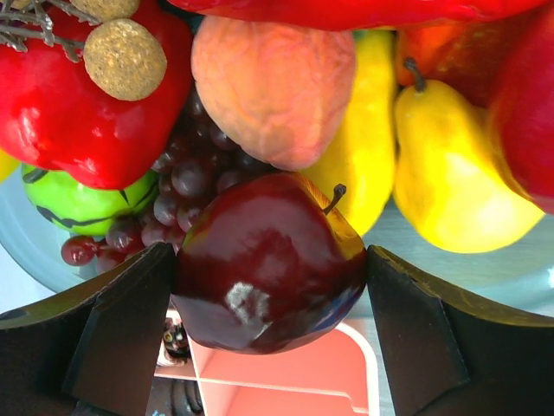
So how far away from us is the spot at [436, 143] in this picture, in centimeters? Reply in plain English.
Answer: The camera sees the spot at [436, 143] at a depth of 14.6 centimeters.
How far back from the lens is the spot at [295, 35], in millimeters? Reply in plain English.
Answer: The camera is separated from the spot at [295, 35] by 109 millimeters.
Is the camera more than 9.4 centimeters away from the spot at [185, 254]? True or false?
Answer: true
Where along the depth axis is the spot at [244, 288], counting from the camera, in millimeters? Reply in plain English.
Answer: Seen from the camera, the spot at [244, 288] lies at a depth of 117 millimeters.
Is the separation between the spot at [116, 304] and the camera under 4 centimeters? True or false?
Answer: false
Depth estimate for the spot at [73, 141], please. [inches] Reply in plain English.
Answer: From where the picture was taken, the spot at [73, 141] is about 5.2 inches away.
